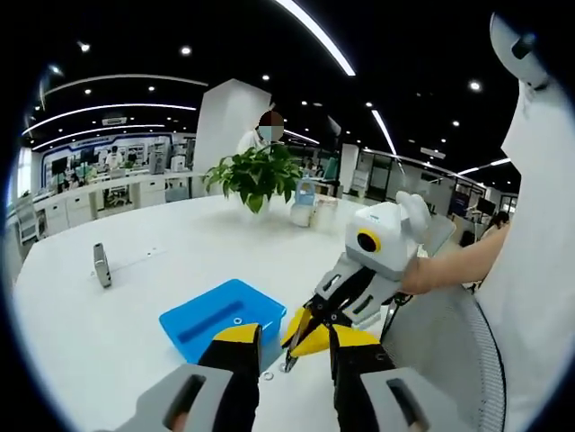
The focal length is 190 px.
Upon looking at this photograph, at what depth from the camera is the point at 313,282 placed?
17.48 inches

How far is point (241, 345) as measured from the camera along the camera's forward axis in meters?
0.084

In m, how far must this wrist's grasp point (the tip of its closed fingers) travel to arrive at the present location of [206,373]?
0.074

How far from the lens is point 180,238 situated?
534mm

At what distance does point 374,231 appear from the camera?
0.155 m

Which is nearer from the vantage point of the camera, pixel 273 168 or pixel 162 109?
pixel 273 168

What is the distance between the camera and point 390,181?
4.950 m

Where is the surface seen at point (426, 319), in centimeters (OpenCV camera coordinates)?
(21.2, 14.2, 23.9)

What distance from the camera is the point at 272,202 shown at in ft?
3.818

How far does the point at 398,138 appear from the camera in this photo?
4.177 meters

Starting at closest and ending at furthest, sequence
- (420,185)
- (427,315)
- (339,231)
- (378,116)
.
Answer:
(427,315)
(339,231)
(378,116)
(420,185)

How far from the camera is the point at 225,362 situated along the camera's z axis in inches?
2.64

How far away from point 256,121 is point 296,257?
299.7cm

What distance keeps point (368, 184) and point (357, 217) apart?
570.8 cm

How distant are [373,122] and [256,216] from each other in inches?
173.51

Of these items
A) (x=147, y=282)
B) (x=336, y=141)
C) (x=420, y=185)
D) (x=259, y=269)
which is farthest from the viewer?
(x=420, y=185)

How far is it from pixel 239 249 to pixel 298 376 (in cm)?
40.0

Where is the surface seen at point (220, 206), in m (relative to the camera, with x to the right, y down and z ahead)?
(-0.414, -0.142, 0.937)

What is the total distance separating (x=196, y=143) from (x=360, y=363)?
12.129 feet

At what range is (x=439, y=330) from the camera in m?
0.195

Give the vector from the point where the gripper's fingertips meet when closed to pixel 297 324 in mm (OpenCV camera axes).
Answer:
(-4, 32, 58)

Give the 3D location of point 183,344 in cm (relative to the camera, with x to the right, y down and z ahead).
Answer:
(-17.4, 16.8, 21.2)

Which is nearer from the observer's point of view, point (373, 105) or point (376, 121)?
point (373, 105)

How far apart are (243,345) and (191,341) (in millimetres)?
221

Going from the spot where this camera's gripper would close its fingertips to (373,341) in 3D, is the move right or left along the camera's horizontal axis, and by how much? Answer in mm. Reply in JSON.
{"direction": "right", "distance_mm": 35}

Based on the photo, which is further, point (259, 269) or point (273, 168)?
point (273, 168)

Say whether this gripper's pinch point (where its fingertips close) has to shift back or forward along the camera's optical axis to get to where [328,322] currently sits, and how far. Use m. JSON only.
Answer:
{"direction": "forward", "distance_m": 0.050}
